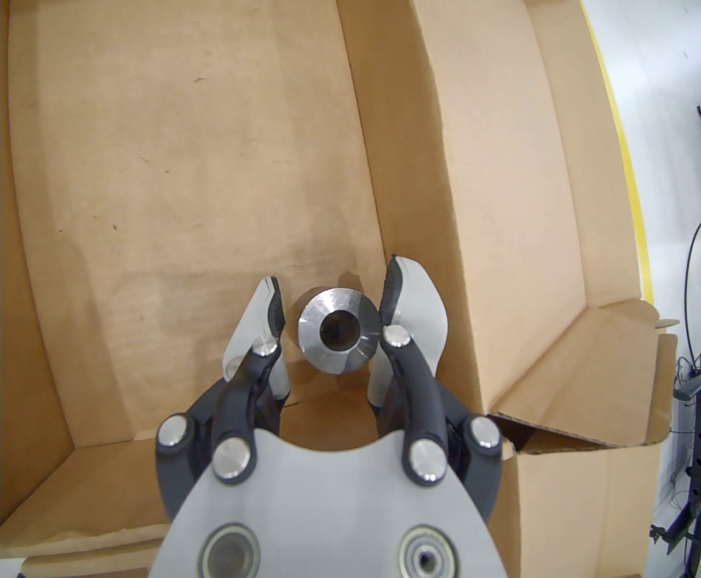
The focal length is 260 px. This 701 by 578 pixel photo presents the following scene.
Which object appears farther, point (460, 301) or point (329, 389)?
point (329, 389)

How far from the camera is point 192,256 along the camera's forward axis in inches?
5.87

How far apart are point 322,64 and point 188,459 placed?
0.21 metres

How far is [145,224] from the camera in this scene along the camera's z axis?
143mm

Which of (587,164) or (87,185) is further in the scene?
(587,164)

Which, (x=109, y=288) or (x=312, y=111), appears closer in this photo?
(x=109, y=288)

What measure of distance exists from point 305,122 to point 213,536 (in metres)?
0.18

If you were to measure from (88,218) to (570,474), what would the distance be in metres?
0.34

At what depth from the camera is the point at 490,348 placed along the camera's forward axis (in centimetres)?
11.7

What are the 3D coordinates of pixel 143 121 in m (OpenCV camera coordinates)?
(-0.114, -0.089, 0.141)

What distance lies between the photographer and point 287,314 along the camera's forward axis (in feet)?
0.53

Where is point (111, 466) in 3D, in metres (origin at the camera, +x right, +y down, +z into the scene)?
(-0.117, 0.096, 0.121)

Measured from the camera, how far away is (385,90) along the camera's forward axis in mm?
135

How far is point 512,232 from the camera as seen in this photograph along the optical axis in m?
0.13

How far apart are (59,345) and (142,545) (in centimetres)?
11.3

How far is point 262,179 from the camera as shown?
0.511ft

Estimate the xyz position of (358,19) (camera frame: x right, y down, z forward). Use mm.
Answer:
(9, -148, 141)

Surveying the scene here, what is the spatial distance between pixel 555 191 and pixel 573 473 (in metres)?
0.21

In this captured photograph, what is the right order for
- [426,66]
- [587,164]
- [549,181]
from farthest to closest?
1. [587,164]
2. [549,181]
3. [426,66]

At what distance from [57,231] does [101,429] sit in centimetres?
11.4

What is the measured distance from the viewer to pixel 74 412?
0.441ft

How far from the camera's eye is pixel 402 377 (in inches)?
3.04

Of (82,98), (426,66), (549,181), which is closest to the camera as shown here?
(426,66)
